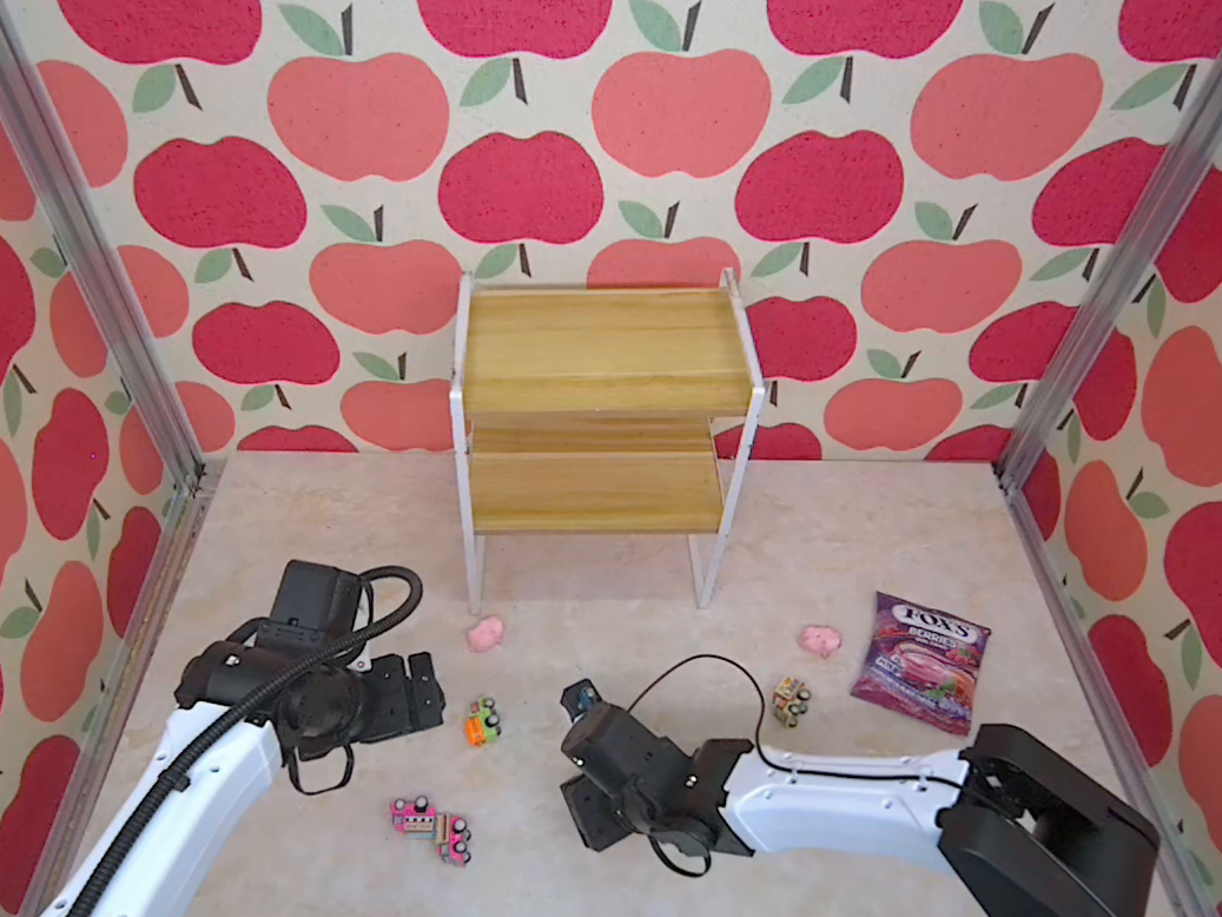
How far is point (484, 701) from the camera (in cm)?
96.8
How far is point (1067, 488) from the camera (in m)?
1.16
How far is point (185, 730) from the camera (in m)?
0.53
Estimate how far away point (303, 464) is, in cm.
124.1
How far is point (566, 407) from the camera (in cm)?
82.5
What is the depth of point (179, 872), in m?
0.47
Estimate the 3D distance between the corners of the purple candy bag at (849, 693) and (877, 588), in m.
0.15
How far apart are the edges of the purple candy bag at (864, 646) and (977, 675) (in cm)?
12.5
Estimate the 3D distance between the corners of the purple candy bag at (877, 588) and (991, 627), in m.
0.14
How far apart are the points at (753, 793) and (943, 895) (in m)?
0.39
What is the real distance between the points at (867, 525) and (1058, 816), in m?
0.69
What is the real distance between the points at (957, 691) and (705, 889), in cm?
36.7
